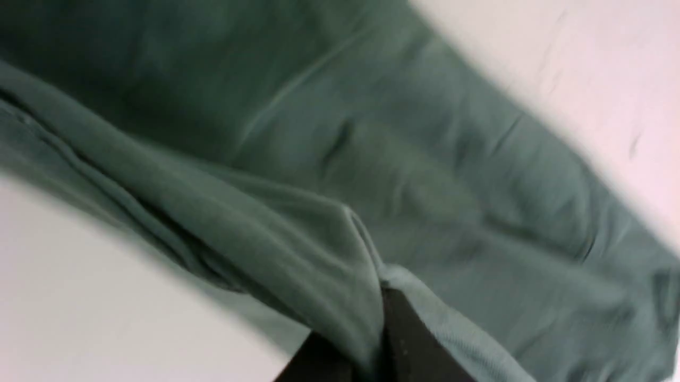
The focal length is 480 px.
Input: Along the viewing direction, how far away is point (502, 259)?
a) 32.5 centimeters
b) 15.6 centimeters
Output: a) 32.5 centimeters
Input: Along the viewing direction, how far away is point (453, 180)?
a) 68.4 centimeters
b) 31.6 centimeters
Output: b) 31.6 centimeters
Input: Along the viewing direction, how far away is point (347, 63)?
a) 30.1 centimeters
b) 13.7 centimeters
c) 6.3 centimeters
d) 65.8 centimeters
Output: a) 30.1 centimeters
